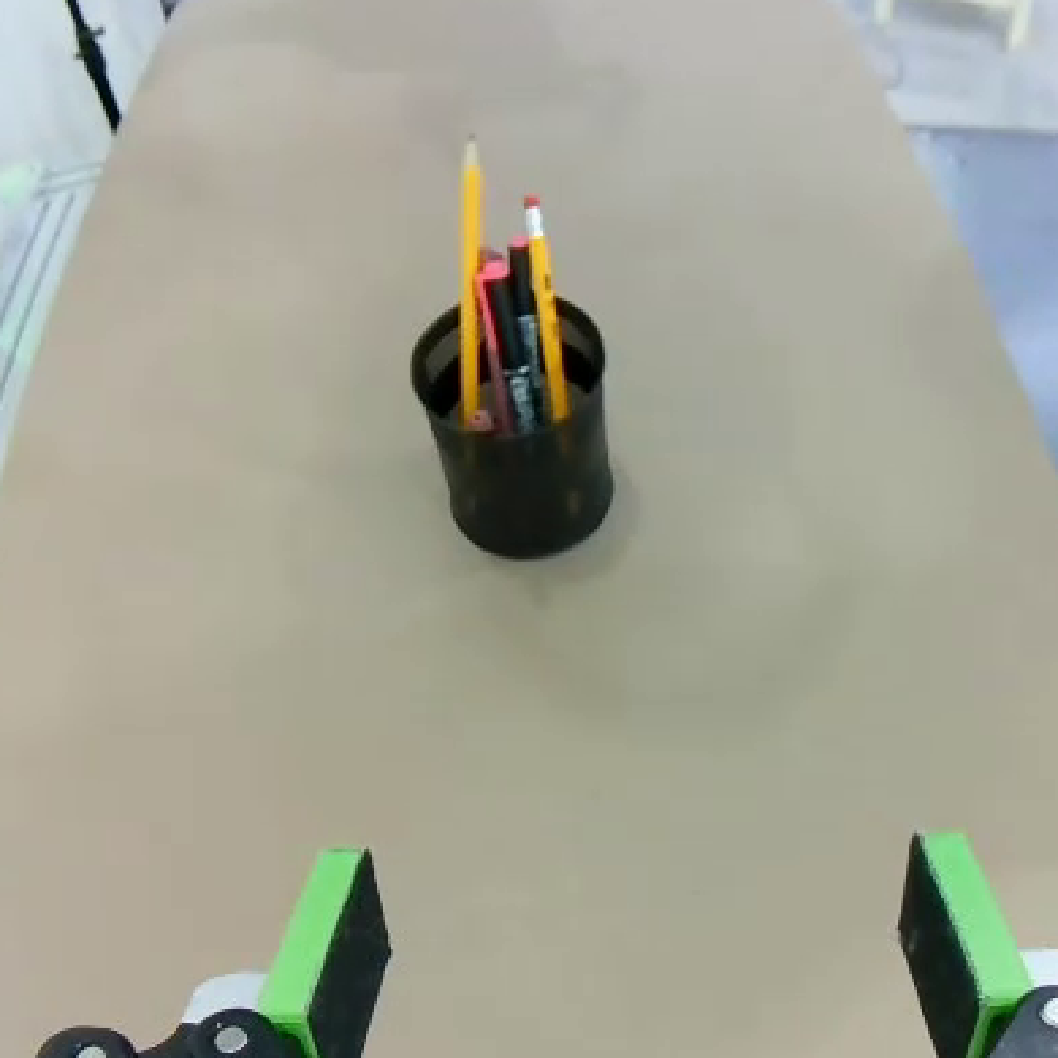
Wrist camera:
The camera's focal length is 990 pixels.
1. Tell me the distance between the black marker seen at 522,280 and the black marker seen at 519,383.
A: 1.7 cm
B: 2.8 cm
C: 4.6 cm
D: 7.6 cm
C: 4.6 cm
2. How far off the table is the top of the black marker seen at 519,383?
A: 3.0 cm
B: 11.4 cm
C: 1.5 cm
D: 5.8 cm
B: 11.4 cm
